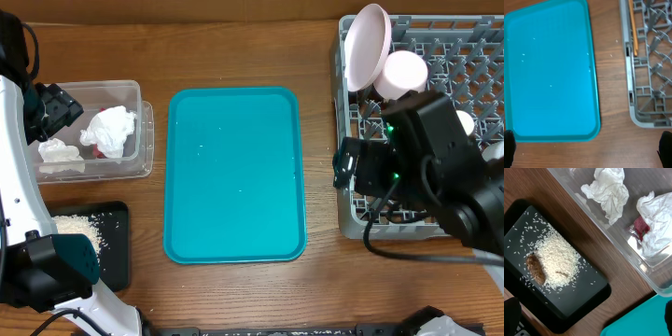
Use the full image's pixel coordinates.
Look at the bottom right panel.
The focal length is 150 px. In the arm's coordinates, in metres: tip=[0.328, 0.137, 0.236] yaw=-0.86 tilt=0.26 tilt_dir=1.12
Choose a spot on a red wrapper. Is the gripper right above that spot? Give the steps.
Red wrapper: pixel (640, 226)
Spot straight below the gripper: (605, 244)
Error right in the image ≈ 0.064 m
Error up in the image ≈ 0.040 m
Image right, in the arm's axes = (cos(yaw), sin(yaw)) = (cos(-0.86), sin(-0.86)) = (0.652, -0.758)
Image up, in the arm's axes = (-sin(yaw), cos(yaw)) = (0.758, 0.652)
Move = error right * image right + error up * image up = 0.064 * (0.652, -0.758) + 0.040 * (0.758, 0.652) = (0.072, -0.022) m
Goal = tip + move = (0.328, 0.137) + (0.072, -0.022) = (0.400, 0.115) m
Length of the move = sqrt(0.072^2 + (-0.022)^2) = 0.075 m
Lined up (within 0.02 m)? 0.075 >= 0.02, so no
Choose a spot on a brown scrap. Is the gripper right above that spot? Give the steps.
Brown scrap: pixel (536, 269)
Spot straight below the gripper: (605, 244)
Error right in the image ≈ -0.156 m
Error up in the image ≈ -0.060 m
Image right, in the arm's axes = (cos(yaw), sin(yaw)) = (cos(-0.86), sin(-0.86)) = (0.652, -0.758)
Image up, in the arm's axes = (-sin(yaw), cos(yaw)) = (0.758, 0.652)
Move = error right * image right + error up * image up = -0.156 * (0.652, -0.758) + (-0.060) * (0.758, 0.652) = (-0.147, 0.079) m
Goal = tip + move = (0.328, 0.137) + (-0.147, 0.079) = (0.181, 0.216) m
Length of the move = sqrt((-0.147)^2 + 0.079^2) = 0.167 m
Lined up (within 0.02 m)? 0.167 >= 0.02, so no
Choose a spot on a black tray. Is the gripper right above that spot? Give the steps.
Black tray: pixel (505, 238)
Spot straight below the gripper: (605, 244)
Error right in the image ≈ -0.236 m
Error up in the image ≈ 0.008 m
Image right, in the arm's axes = (cos(yaw), sin(yaw)) = (cos(-0.86), sin(-0.86)) = (0.652, -0.758)
Image up, in the arm's axes = (-sin(yaw), cos(yaw)) = (0.758, 0.652)
Move = error right * image right + error up * image up = -0.236 * (0.652, -0.758) + 0.008 * (0.758, 0.652) = (-0.148, 0.184) m
Goal = tip + move = (0.328, 0.137) + (-0.148, 0.184) = (0.180, 0.321) m
Length of the move = sqrt((-0.148)^2 + 0.184^2) = 0.236 m
Lined up (within 0.02 m)? 0.236 >= 0.02, so no
